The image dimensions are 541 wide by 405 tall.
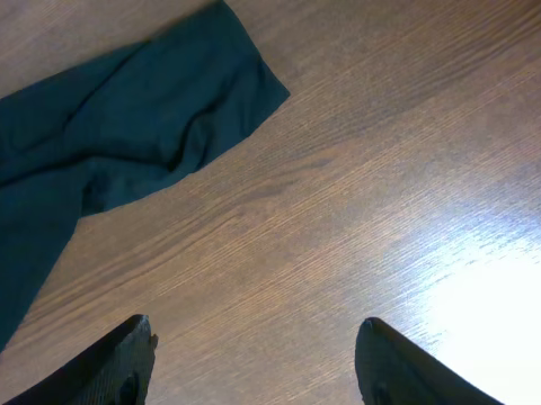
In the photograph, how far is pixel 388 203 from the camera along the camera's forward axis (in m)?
0.36

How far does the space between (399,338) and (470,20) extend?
380 mm

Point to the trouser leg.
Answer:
(100, 125)

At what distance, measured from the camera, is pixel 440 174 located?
0.35m

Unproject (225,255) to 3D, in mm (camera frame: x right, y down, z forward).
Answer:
(-44, 53, 363)

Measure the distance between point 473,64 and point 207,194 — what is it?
285 mm

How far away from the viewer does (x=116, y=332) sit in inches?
3.13

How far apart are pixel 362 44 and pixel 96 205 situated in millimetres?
311

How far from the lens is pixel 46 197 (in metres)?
0.36

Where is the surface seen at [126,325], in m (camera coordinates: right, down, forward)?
(-0.034, 0.029, 0.084)

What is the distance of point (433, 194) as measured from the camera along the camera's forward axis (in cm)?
35.5

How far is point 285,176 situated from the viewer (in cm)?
36.1

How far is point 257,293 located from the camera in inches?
14.22

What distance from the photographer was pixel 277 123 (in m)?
0.36

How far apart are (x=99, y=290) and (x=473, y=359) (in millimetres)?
372
